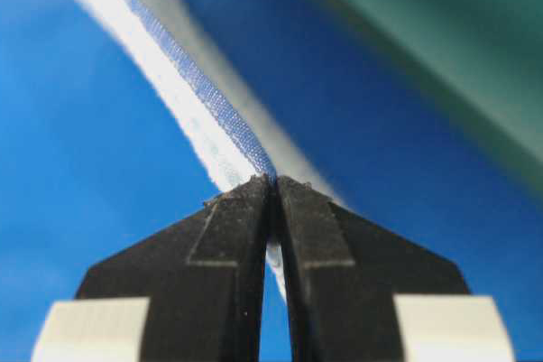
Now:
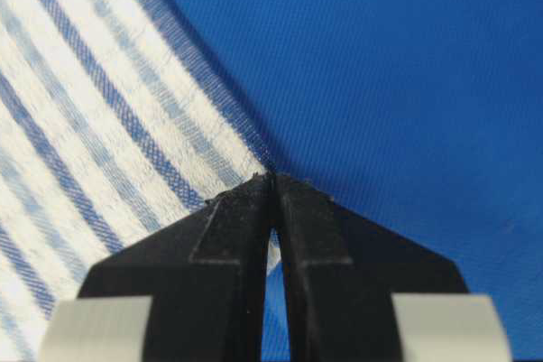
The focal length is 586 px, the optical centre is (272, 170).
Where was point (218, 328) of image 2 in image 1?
on the gripper
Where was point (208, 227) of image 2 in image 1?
on the gripper
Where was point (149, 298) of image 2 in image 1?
on the gripper
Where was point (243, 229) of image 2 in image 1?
on the gripper
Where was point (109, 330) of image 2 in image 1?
on the gripper
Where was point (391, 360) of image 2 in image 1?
on the gripper
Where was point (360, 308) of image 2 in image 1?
on the gripper
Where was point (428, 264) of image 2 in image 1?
on the gripper
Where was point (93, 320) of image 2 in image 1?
on the gripper
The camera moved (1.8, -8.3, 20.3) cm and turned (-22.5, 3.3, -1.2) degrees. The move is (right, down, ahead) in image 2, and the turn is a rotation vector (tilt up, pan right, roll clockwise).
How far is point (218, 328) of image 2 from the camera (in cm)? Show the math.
In image 1: it moves with the camera, so can't triangulate
Estimated depth ~ 7.7 cm
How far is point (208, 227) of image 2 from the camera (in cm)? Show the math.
In image 1: it moves with the camera, so can't triangulate
Estimated depth ~ 10.6 cm
